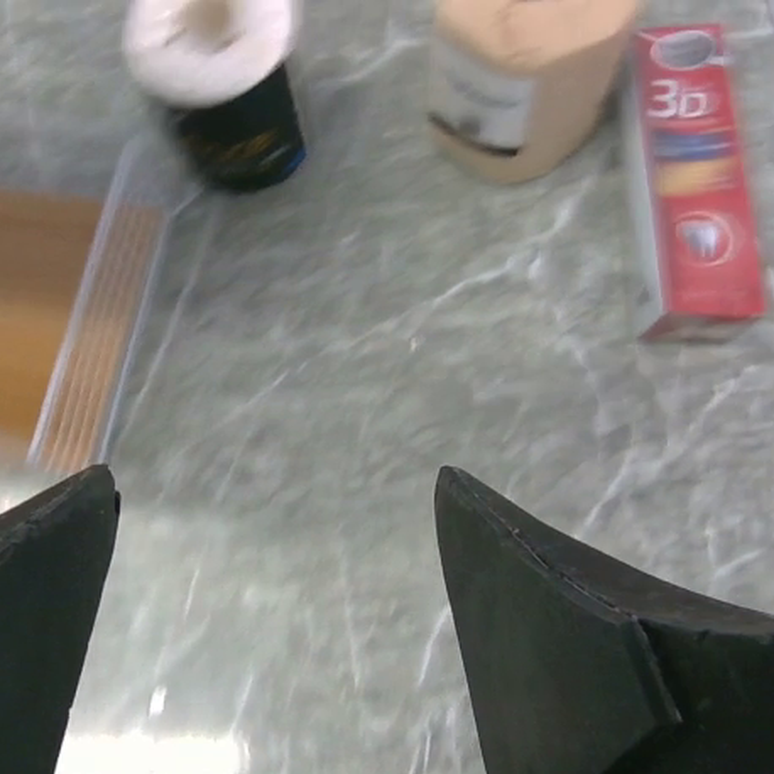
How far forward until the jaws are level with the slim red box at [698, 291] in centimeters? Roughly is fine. 20 cm
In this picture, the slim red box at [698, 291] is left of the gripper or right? right
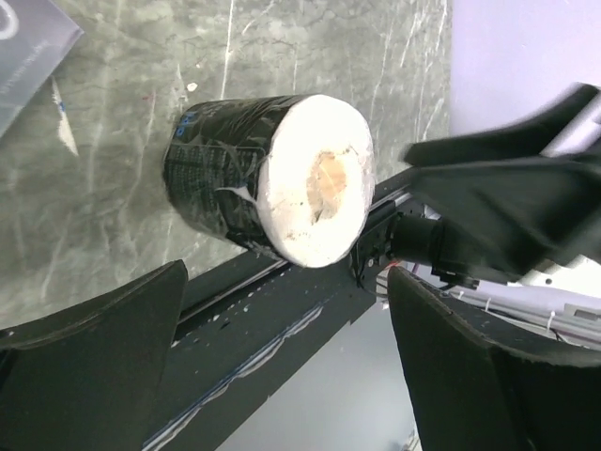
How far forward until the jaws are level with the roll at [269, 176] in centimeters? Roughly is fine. 5 cm
